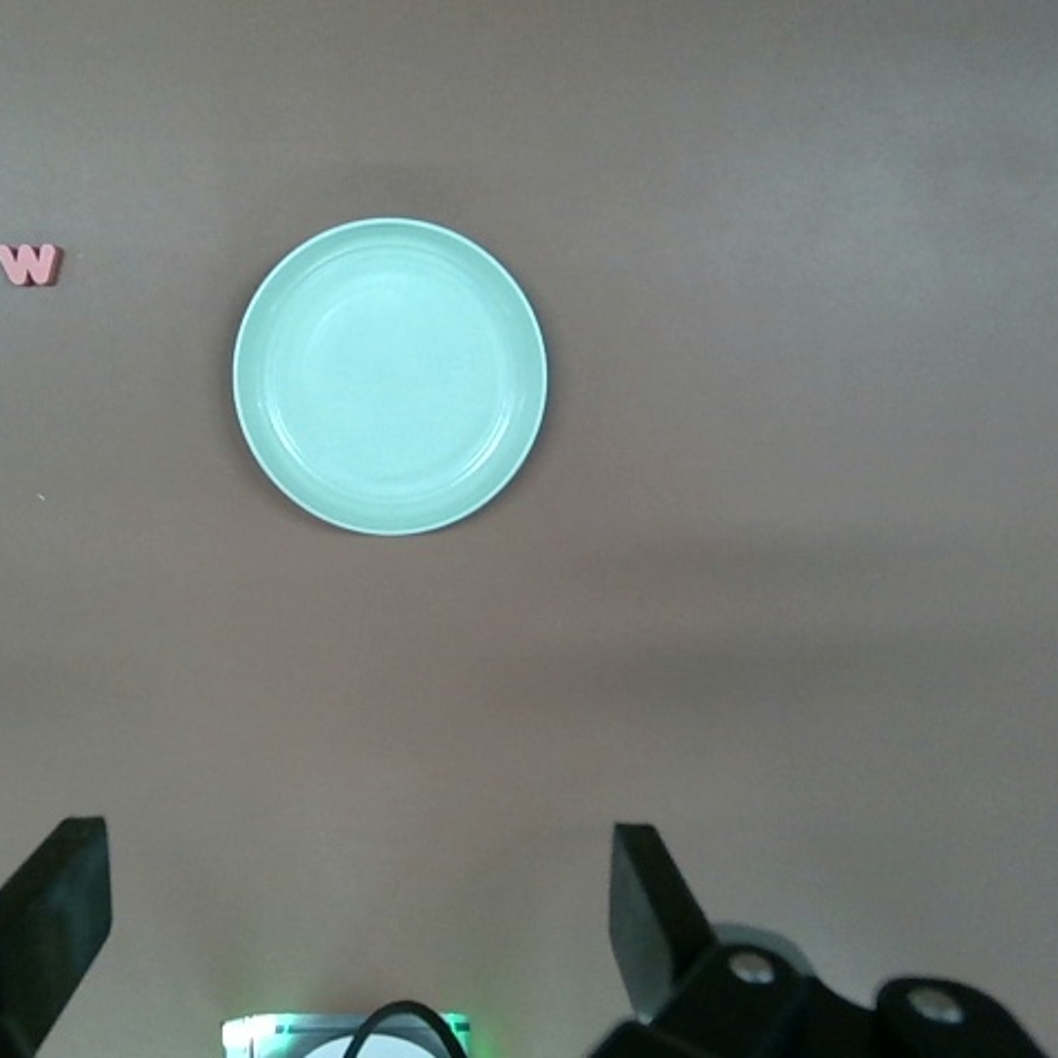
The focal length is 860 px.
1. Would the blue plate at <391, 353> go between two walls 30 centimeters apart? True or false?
true
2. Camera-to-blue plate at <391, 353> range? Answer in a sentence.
The blue plate at <391, 353> is at a depth of 55.4 centimeters.
